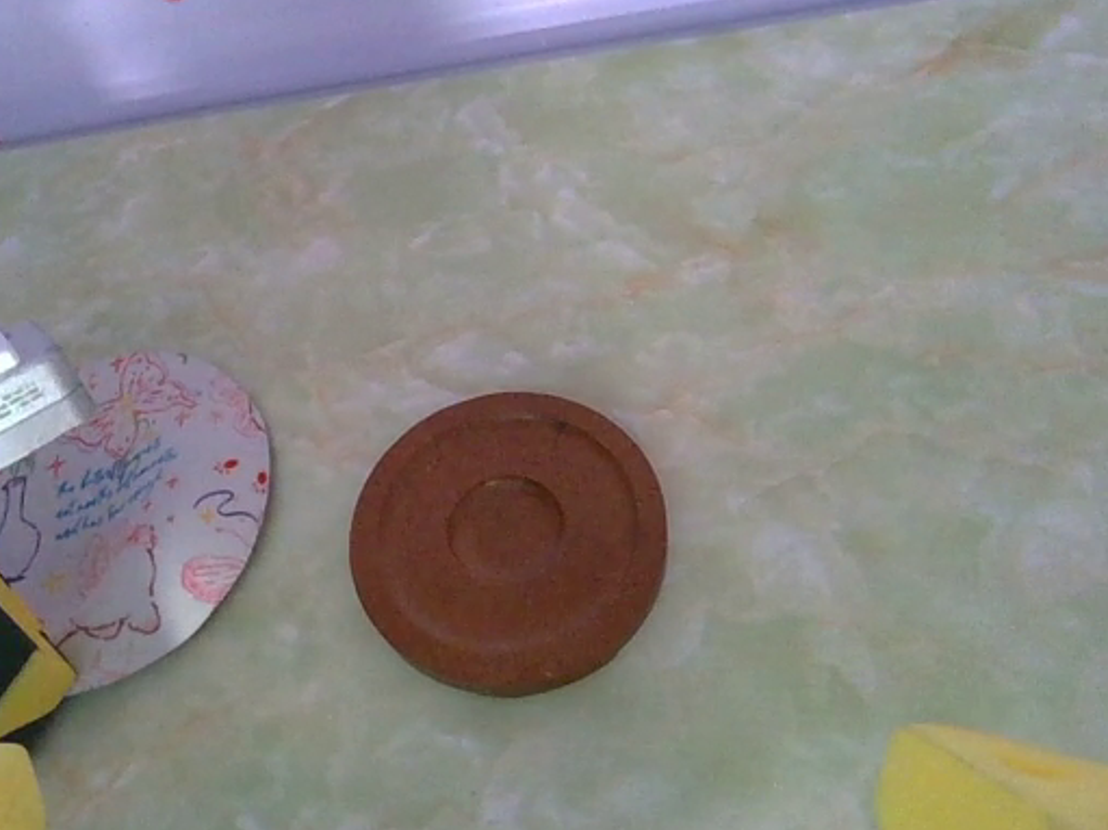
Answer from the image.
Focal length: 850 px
What's the actual width across the dark brown round wooden coaster seen at (508, 545)?
a) 17.6 centimetres
b) 10.8 centimetres
c) 28.6 centimetres

b

Estimate the camera's range to the pale green marbled tabletop seen at (870, 315).
a) 170.7 centimetres
b) 31.0 centimetres
c) 96.7 centimetres
d) 54.7 centimetres

b

Kindly provide the distance between the dark brown round wooden coaster seen at (508, 545) and the pale green marbled tabletop seen at (870, 315).
a) 24.1 centimetres
b) 16.0 centimetres

b

